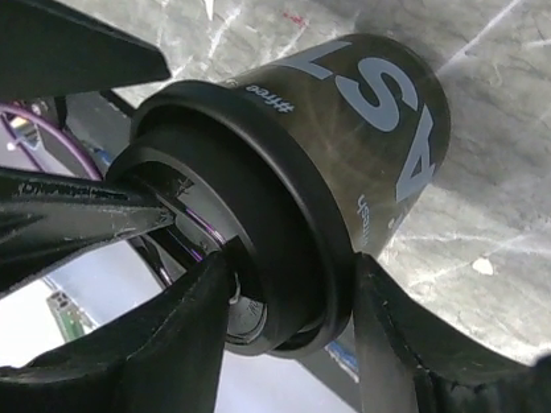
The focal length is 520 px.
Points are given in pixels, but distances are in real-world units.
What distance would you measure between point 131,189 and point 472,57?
12.2 cm

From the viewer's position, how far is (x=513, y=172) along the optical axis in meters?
0.19

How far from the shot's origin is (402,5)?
184mm

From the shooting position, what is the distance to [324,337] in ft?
0.47

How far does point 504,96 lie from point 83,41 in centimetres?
14.2

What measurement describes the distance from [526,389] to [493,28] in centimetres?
15.8

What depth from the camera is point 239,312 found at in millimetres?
147

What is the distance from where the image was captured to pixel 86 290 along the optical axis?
0.73 meters

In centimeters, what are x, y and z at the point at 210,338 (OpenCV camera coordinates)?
(-1.4, 3.0, 11.8)

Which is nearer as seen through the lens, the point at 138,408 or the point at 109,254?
the point at 138,408

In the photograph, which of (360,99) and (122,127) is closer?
(360,99)

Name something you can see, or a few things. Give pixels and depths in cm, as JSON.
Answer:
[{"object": "cup", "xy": [378, 139], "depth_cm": 15.2}]

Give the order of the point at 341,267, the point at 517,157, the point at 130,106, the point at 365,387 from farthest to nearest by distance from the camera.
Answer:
the point at 130,106, the point at 517,157, the point at 341,267, the point at 365,387

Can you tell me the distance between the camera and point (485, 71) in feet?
0.58

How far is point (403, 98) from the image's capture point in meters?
0.17

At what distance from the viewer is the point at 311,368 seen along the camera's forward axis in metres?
0.39

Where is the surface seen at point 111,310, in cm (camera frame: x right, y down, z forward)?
(-21.4, 13.7, 69.8)

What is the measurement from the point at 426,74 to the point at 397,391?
140 millimetres
